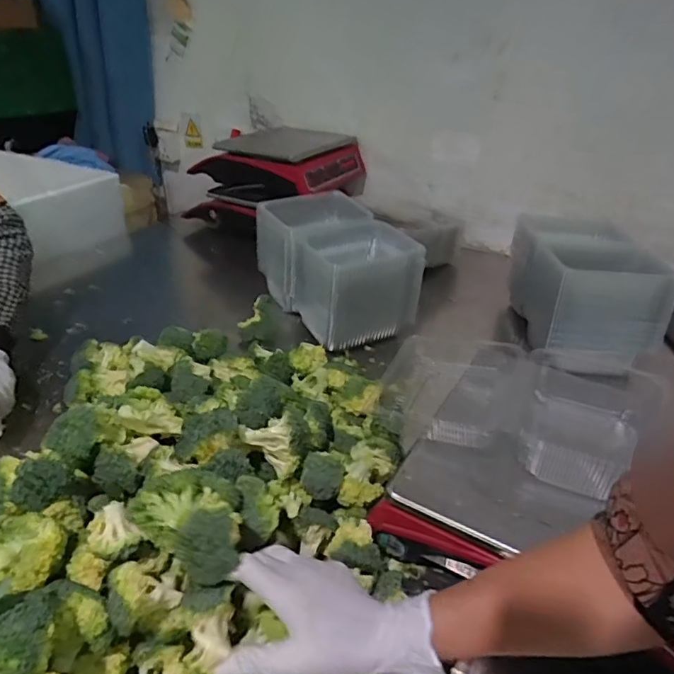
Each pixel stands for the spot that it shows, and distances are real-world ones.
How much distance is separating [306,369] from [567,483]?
398 mm

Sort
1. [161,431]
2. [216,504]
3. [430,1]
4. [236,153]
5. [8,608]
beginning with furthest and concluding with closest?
[236,153] → [430,1] → [161,431] → [216,504] → [8,608]

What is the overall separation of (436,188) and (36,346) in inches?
37.83

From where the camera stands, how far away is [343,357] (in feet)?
2.884

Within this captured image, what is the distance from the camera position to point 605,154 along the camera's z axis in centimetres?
98.5

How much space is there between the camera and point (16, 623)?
0.336 metres

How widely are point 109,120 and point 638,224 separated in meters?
1.553

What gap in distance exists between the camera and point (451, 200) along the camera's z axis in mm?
1250

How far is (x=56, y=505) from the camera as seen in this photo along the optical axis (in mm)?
445

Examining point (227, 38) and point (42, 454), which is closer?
point (42, 454)

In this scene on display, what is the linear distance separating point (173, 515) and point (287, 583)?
0.104m

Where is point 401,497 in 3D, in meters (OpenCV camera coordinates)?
(0.060, 0.149, 0.512)

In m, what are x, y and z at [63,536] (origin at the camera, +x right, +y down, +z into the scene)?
(-0.205, 0.149, 0.408)

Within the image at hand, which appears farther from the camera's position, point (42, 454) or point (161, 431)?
point (161, 431)

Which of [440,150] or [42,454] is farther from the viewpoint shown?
[440,150]

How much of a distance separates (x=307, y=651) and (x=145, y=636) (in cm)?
13.9

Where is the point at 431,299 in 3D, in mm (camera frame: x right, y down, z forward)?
(185, -75, 1073)

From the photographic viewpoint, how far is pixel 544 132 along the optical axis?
39.78 inches

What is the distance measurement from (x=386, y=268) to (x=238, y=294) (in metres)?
0.549

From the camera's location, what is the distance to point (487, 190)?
1.192m

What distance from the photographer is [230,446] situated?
51.7 centimetres

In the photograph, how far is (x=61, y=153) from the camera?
158.1cm

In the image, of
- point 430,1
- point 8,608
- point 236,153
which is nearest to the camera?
point 8,608
